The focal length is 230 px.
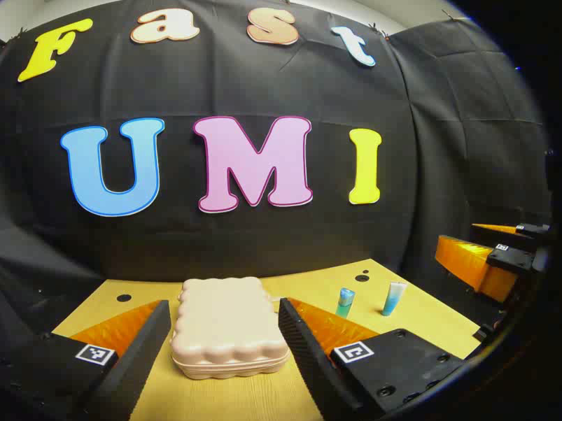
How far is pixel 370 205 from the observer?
846 mm

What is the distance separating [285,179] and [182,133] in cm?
35.0

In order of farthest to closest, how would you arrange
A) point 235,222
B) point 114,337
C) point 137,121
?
1. point 235,222
2. point 137,121
3. point 114,337

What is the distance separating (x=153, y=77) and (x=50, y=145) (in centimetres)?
44.0

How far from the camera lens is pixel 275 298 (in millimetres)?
703

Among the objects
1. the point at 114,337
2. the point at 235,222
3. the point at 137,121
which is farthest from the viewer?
the point at 235,222

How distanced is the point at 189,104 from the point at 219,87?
0.116 m

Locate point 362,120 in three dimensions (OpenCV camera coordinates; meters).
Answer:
(0.331, -0.369, 0.750)

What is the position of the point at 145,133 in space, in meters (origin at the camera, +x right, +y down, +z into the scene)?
(-0.371, -0.252, 0.512)

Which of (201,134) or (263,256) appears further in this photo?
(263,256)

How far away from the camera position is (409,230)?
0.966 m

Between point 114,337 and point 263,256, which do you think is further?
point 263,256

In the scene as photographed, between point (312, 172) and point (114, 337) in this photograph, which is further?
point (312, 172)

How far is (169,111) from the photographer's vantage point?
53.2 cm

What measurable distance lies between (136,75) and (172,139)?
301 mm

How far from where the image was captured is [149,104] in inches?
19.99

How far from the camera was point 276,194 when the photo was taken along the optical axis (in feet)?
2.292

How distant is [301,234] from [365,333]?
2.242 ft

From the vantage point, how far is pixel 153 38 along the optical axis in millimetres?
469

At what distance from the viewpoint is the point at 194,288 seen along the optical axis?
488mm

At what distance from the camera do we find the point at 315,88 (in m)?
0.673

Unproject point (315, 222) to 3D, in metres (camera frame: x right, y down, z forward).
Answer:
(0.122, 0.046, 0.781)

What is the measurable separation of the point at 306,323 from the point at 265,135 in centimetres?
62.5
